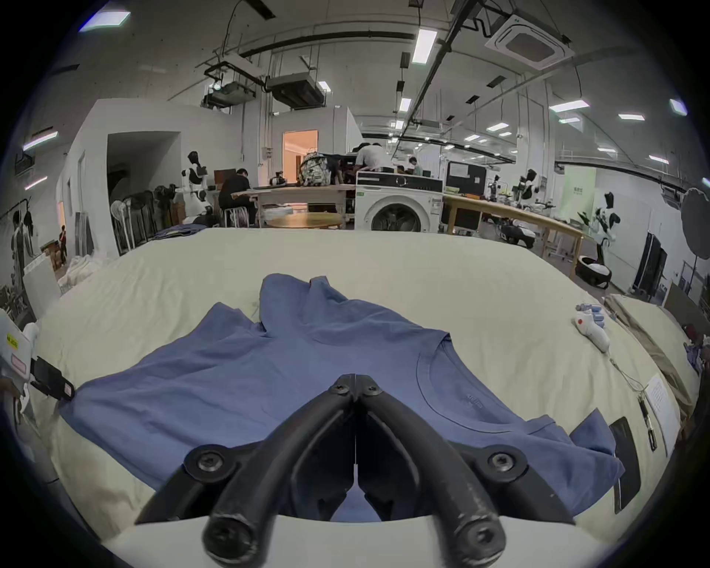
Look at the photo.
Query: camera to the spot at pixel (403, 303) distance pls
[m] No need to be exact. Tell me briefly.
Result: Approximately 0.40 meters.
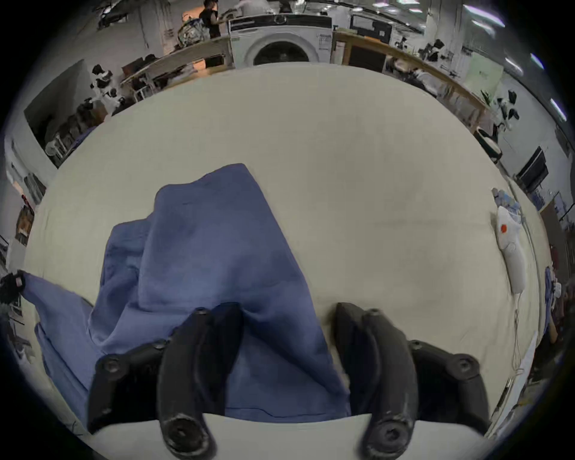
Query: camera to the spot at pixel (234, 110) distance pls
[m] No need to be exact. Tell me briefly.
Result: Approximately 0.25 meters.
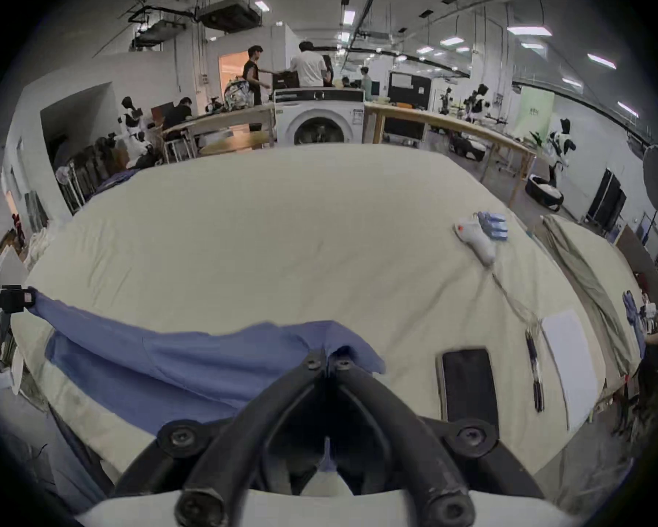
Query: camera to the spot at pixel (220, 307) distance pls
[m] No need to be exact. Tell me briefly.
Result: Approximately 0.28 meters.
